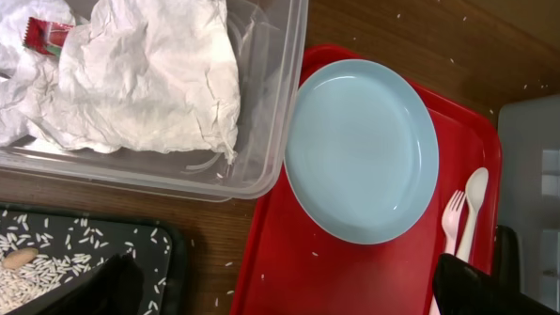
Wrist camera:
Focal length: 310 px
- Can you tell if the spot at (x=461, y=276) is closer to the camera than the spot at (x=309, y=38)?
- yes
